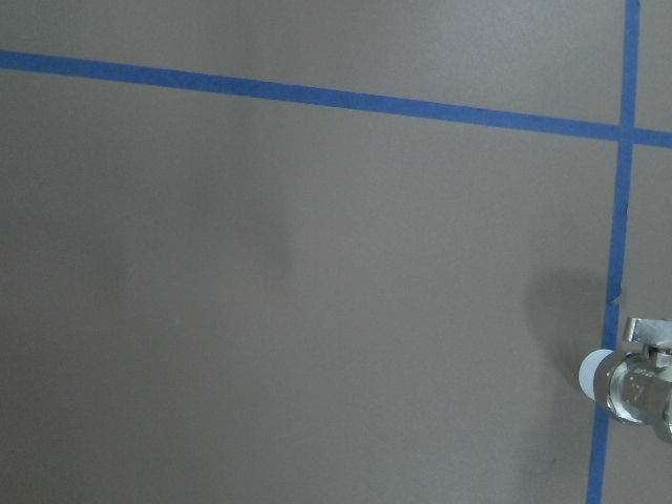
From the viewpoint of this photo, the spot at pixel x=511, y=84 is 30.2cm away.
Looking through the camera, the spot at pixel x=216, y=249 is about 28.6cm away.
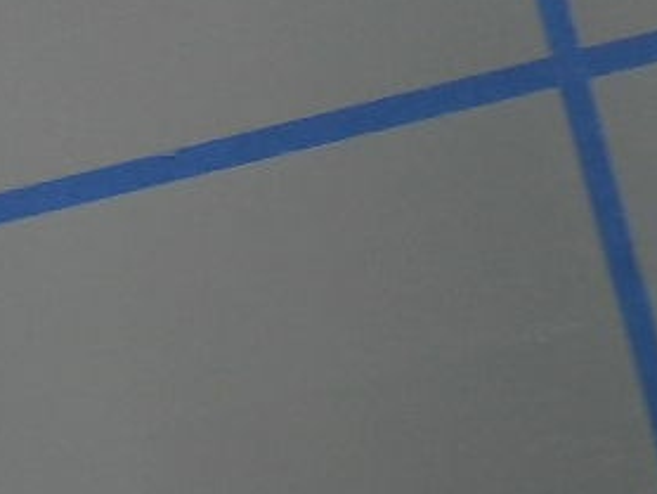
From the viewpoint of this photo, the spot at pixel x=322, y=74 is 36.2cm away.
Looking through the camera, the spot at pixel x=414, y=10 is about 36.5cm away.
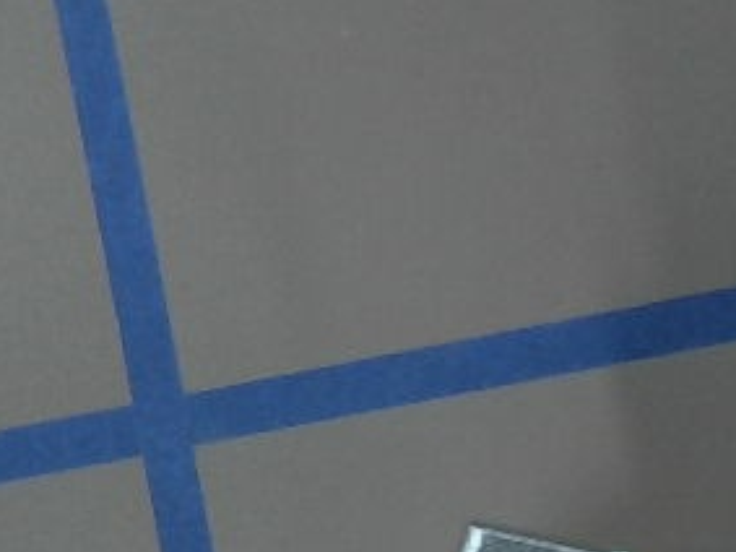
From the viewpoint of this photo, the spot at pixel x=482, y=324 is 23.1cm away.
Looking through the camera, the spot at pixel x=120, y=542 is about 24.3cm away.
